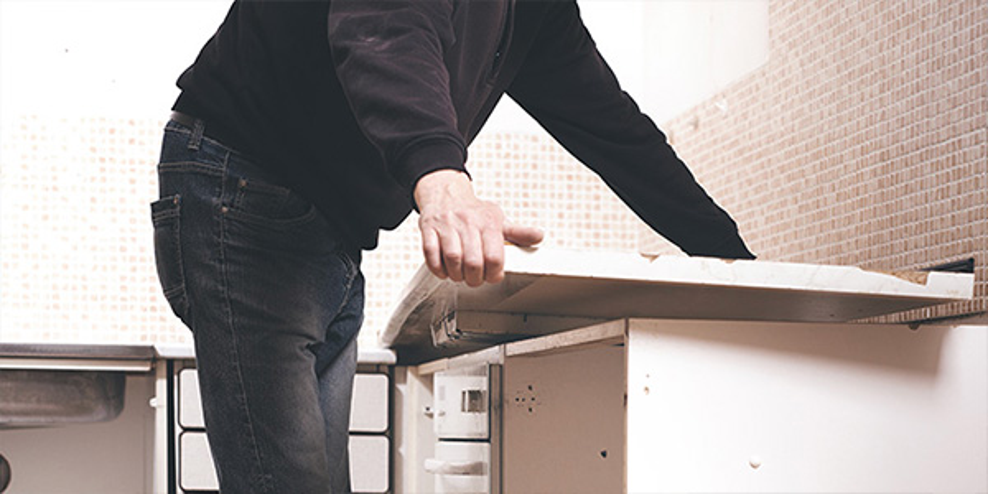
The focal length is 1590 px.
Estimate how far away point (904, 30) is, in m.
2.669
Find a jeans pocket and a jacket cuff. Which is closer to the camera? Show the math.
Jeans pocket: pixel (170, 252), depth ≈ 219.0 cm
Jacket cuff: pixel (428, 162), depth ≈ 172.1 cm
Comparison: 172.1 < 219.0
Closer: jacket cuff
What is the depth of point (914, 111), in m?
2.609
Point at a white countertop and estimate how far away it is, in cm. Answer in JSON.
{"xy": [662, 292], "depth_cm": 187.6}
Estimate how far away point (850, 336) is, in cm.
189.6
